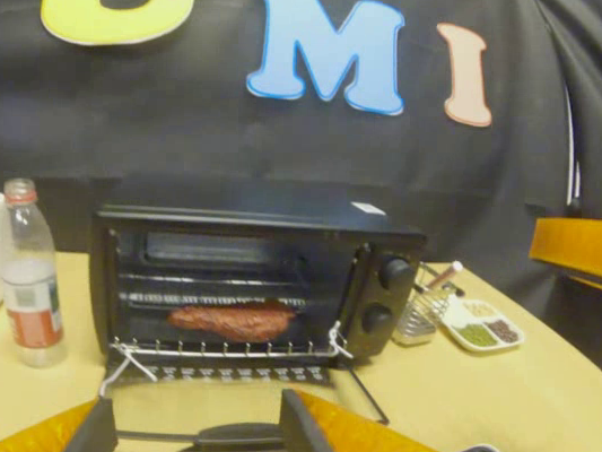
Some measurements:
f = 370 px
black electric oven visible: Yes
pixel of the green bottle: Not in frame
